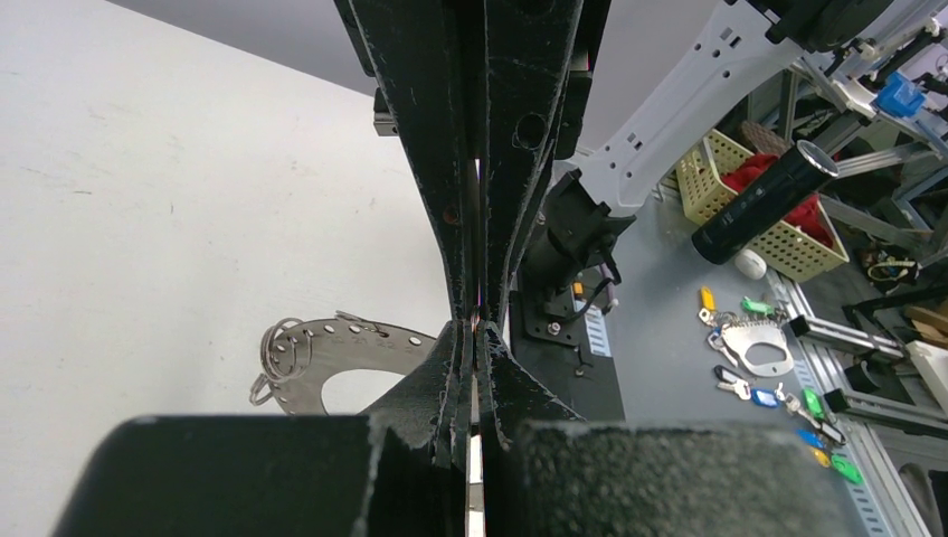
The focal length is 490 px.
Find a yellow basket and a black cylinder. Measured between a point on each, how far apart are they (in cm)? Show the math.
Yellow basket: pixel (792, 252), depth ≈ 82.4 cm
Black cylinder: pixel (804, 168), depth ≈ 64.9 cm
Offset in the image plane ≈ 14.3 cm
Depth offset = 82.4 − 64.9 = 17.5 cm
Total distance = √(offset in the image plane² + depth offset²) = √(14.3² + 17.5²) = 22.6 cm
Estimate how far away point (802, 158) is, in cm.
64.8
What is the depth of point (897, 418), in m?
0.710
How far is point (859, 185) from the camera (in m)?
3.014
